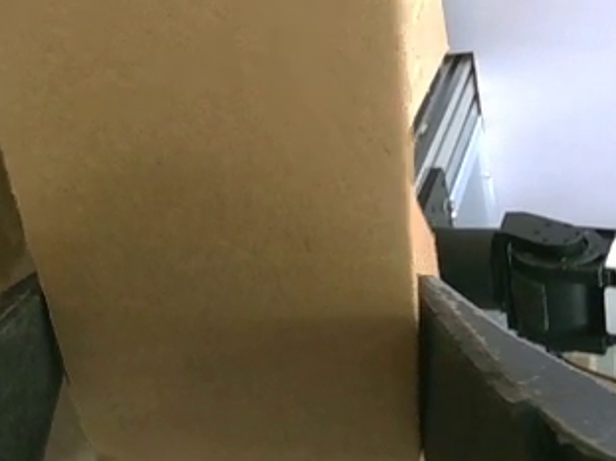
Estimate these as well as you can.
Question: Distance between point column 60, row 190 and point column 226, row 246 please
Use cm.
Answer: 2.6

Question: Please tell me the depth of point column 226, row 246 as seen from the camera. Use cm.
Answer: 11.7

Question: Now determine: point column 60, row 190 or point column 442, row 2, which is farther from the camera?
Answer: point column 442, row 2

